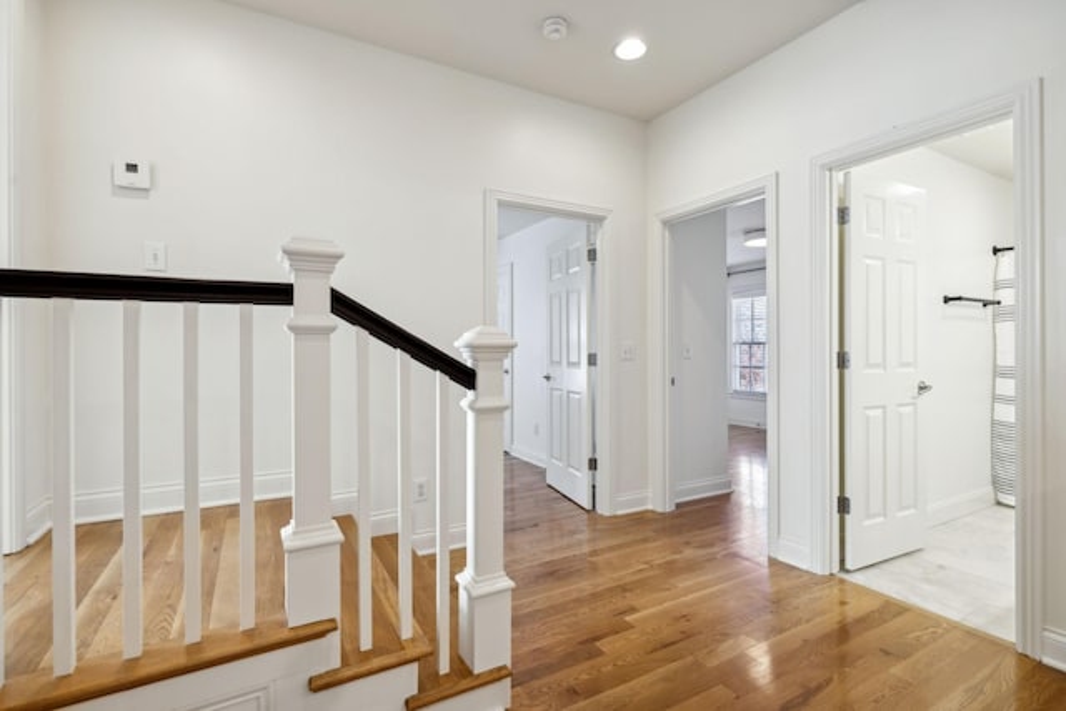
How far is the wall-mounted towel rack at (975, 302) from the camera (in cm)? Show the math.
Edge pixels: (942, 299), (1001, 303)
Actual span: about 41.7 cm
Span in the image = sqrt((1001 - 942)^2 + (303 - 299)^2) = 59 px
Focal length: about 510 px
Depth = focal length * actual span / span in the image = 510 * 41.7 / 59 = 360.5 cm
